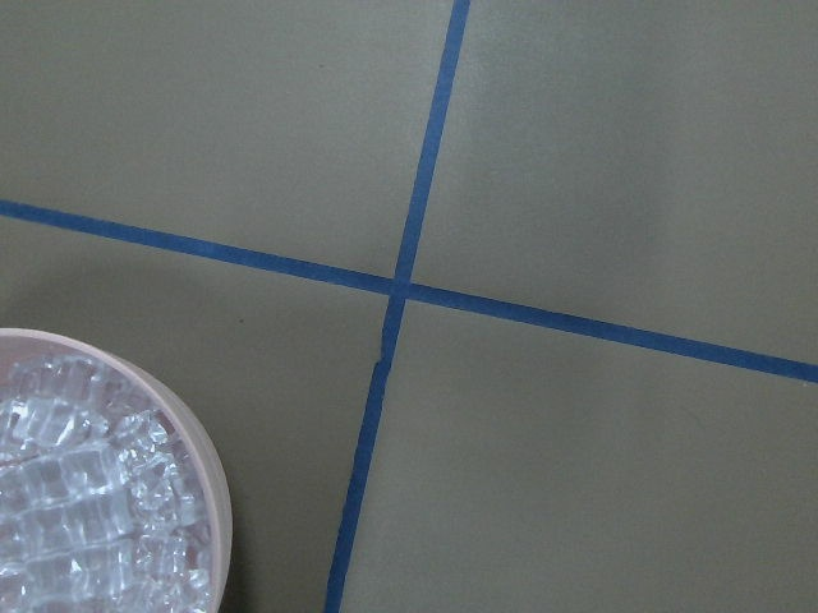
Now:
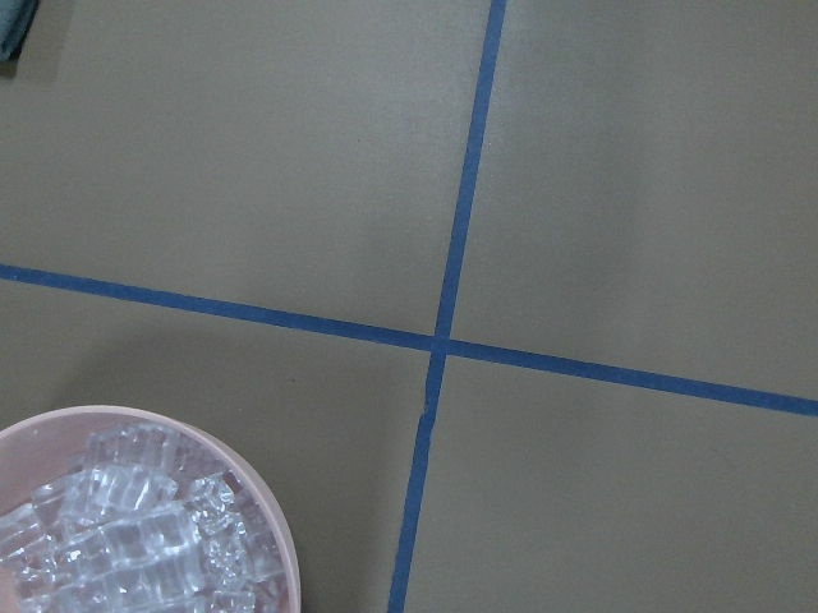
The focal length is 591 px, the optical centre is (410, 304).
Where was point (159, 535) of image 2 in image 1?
[82, 474]
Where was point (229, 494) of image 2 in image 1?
[162, 434]
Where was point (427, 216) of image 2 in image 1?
[392, 150]
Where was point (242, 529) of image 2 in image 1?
[173, 470]
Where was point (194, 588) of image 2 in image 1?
[120, 530]
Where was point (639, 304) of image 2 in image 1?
[614, 253]
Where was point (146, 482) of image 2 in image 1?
[71, 416]
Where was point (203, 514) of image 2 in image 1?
[132, 453]
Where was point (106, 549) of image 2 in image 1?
[25, 487]
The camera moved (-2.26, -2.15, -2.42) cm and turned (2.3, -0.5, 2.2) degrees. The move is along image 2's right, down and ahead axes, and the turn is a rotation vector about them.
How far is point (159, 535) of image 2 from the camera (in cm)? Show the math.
In image 1: (82, 474)
Lens distortion: small
Without the rotation = (82, 474) rotated by (-2.3, 0.5, -2.2) degrees = (92, 512)
Disparity in x = 92 - 159 = -67 px
Pixels from centre = 92 - 410 = -318 px
Depth = (focal length * move right - pixels from centre * move ahead) / disparity = (591 * (-2.26) - (-318) * (-2.42)) / (-67) = (-1335.66 - 769.56) / (-67) = -2105.22 / (-67) = 31.4 cm
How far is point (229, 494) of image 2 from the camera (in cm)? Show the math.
In image 1: (162, 434)
Lens distortion: small
Without the rotation = (162, 434) rotated by (-2.3, 0.5, -2.2) degrees = (171, 468)
Disparity in x = 171 - 229 = -58 px
Pixels from centre = 171 - 410 = -239 px
Depth = (focal length * move right - pixels from centre * move ahead) / disparity = (591 * (-2.26) - (-239) * (-2.42)) / (-58) = (-1335.66 - 578.38) / (-58) = -1914.04 / (-58) = 33.0 cm
